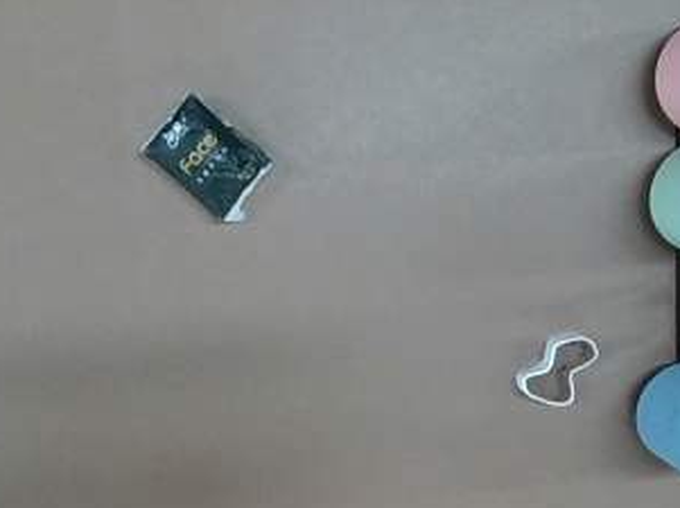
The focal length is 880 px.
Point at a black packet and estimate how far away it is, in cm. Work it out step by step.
Location: (206, 165)
Edges: (167, 122), (250, 195)
Span in the image = √((250 - 167)² + (195 - 122)²) = 111 px
Actual span ≈ 7.5 cm
Depth = focal length · actual span / span in the image = 880 · 7.5 / 111 = 59.5 cm
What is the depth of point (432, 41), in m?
0.600
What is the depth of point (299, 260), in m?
0.635
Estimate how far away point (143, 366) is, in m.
0.652
